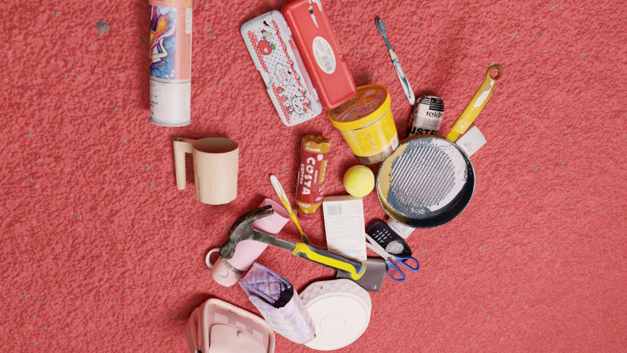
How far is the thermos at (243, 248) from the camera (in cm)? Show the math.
Opposite edges: (279, 205), (212, 278)
Actual size parallel to the image plane ~ 20.5 cm
Apparent size = sqrt((279 - 212)**2 + (278 - 205)**2) = 99 px
Focal length ~ 450 px
Distance from the camera = focal length * actual size / apparent size = 450 * 20.5 / 99 = 93.2 cm
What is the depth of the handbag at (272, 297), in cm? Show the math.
Opposite edges: (251, 266), (308, 341)
Actual size parallel to the image plane ~ 19.6 cm
Apparent size = sqrt((308 - 251)**2 + (341 - 266)**2) = 94 px
Distance from the camera = focal length * actual size / apparent size = 450 * 19.6 / 94 = 93.8 cm
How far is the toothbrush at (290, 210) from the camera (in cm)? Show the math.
Opposite edges: (271, 174), (306, 244)
Actual size parallel to the image plane ~ 16.3 cm
Apparent size = sqrt((306 - 271)**2 + (244 - 174)**2) = 78 px
Distance from the camera = focal length * actual size / apparent size = 450 * 16.3 / 78 = 94.0 cm
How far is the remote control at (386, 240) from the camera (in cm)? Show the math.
Opposite edges: (373, 222), (410, 255)
Actual size parallel to the image plane ~ 11.4 cm
Apparent size = sqrt((410 - 373)**2 + (255 - 222)**2) = 50 px
Distance from the camera = focal length * actual size / apparent size = 450 * 11.4 / 50 = 102.6 cm
